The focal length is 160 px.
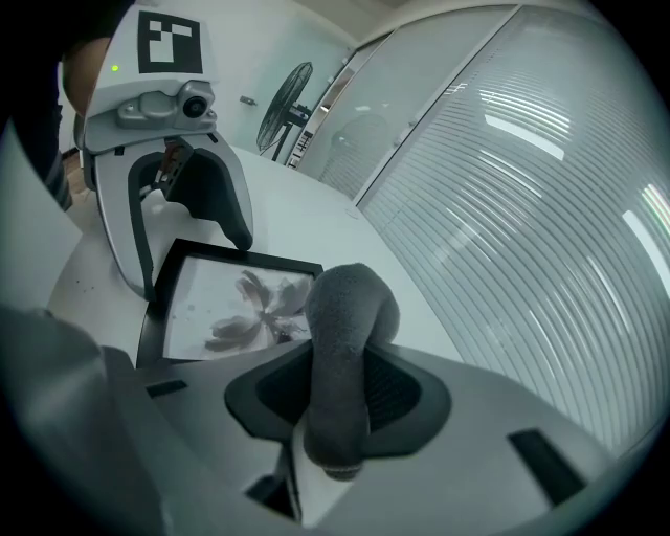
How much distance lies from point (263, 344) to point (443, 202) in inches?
18.79

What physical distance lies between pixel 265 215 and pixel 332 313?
0.203 m

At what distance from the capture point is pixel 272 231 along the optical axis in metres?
0.202

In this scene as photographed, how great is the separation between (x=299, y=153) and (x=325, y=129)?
114.8cm

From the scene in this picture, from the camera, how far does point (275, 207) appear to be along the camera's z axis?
25.0 centimetres

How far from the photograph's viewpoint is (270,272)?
0.449 ft

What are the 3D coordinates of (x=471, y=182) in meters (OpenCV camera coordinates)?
(0.328, -0.204, 0.300)

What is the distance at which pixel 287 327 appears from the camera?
4.30 inches

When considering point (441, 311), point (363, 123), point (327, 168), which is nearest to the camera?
point (441, 311)

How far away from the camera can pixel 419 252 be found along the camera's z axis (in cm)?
40.1

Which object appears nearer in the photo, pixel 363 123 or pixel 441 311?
pixel 441 311

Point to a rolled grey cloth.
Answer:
(340,356)

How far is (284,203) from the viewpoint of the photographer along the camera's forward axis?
27.7cm

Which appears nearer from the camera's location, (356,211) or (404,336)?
(404,336)

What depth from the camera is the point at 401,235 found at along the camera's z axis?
0.449 m

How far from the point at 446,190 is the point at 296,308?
1.517 feet

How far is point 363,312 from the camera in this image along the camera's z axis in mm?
82

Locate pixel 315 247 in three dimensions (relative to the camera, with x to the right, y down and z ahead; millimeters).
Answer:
(-37, -25, 234)
